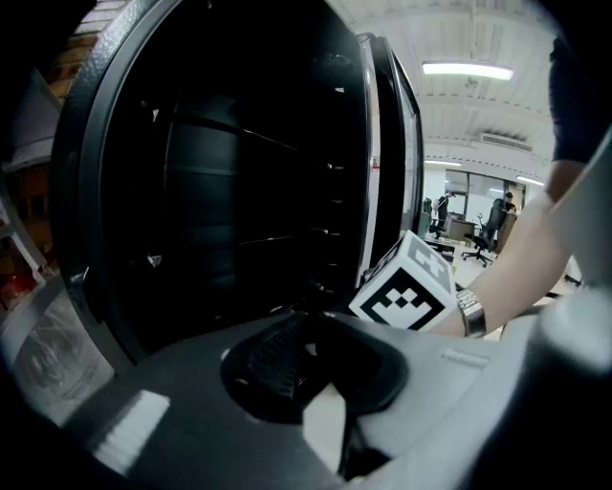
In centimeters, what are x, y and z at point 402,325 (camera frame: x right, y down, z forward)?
(7.8, 6.8, 9.8)

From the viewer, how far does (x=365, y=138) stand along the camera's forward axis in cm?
22.7

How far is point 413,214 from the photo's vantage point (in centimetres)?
46.4

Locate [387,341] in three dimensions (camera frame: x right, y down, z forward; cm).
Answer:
(3.8, 4.6, 5.6)

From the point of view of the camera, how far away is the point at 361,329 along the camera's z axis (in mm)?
69

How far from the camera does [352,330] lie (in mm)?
70

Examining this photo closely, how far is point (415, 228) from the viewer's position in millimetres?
474

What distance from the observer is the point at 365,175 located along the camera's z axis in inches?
9.59

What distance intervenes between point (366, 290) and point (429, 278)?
0.167 feet

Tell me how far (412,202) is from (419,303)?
1.691 feet

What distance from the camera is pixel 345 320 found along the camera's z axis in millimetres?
84

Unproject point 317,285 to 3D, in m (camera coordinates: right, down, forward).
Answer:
(0.025, 0.102, 0.345)

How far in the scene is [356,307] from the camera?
0.393ft

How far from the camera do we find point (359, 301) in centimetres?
11.8

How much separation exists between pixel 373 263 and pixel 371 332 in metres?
0.229
